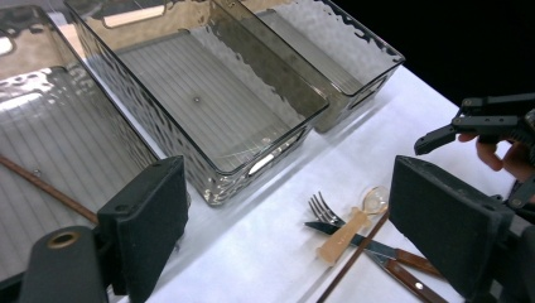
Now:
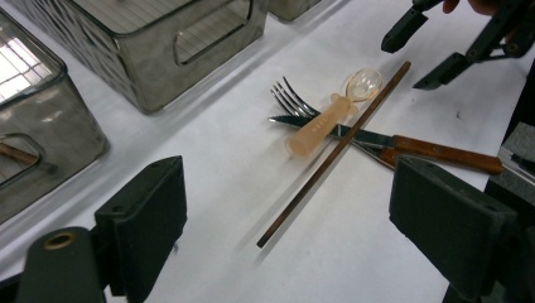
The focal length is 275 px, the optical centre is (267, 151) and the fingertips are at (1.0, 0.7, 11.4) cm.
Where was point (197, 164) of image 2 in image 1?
[247, 255]
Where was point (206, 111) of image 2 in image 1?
[256, 209]
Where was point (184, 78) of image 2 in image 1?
[245, 183]
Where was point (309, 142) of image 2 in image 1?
[335, 252]
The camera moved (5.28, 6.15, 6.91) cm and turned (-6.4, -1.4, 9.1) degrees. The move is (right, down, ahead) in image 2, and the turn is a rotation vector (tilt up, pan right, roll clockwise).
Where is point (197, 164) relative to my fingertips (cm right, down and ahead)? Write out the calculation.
Match in image 1: (247, 255)
Lens distortion: small
Corrected for the turn = (247, 255) rotated by (6.4, 1.4, -9.1) degrees = (268, 222)
Parallax in x = 268 - 197 = 71 px
Pixels from centre = 268 - 267 = 1 px
Depth = (focal length × move right - pixels from centre × move ahead) / parallax = (275 × 5.28 - 1 × 6.91) / 71 = (1452 - 6.91) / 71 = 1445.09 / 71 = 20.4 cm
Right of the camera = (x - centre x) × depth / focal length = (197 - 267) × 20.4 / 275 = -5.2 cm
Down from the camera = (y - centre y) × depth / focal length = (164 - 151) × 20.4 / 275 = 1.0 cm
Offset = (right, down, depth) - fingertips = (-5.2, 1.0, 20.4) - (1.0, 0.7, 11.4) = (-6.2, 0.3, 9.0) cm
Between the fingers? no
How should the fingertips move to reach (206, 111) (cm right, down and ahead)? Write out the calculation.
Match in image 1: (256, 209)
Lens distortion: small
Corrected for the turn = (256, 209) rotated by (6.4, 1.4, -9.1) degrees = (270, 178)
Parallax in y = 178 - 111 = 67 px
Pixels from centre = 178 - 151 = 27 px
Depth = (focal length × move down - pixels from centre × move ahead) / parallax = (275 × 6.15 - 27 × 6.91) / 67 = (1691.25 - 186.57) / 67 = 1504.68 / 67 = 22.5 cm
Right of the camera = (x - centre x) × depth / focal length = (206 - 267) × 22.5 / 275 = -5.0 cm
Down from the camera = (y - centre y) × depth / focal length = (111 - 151) × 22.5 / 275 = -3.3 cm
Offset = (right, down, depth) - fingertips = (-5.0, -3.3, 22.5) - (1.0, 0.7, 11.4) = (-6.0, -4.0, 11.1) cm
Between the fingers? no
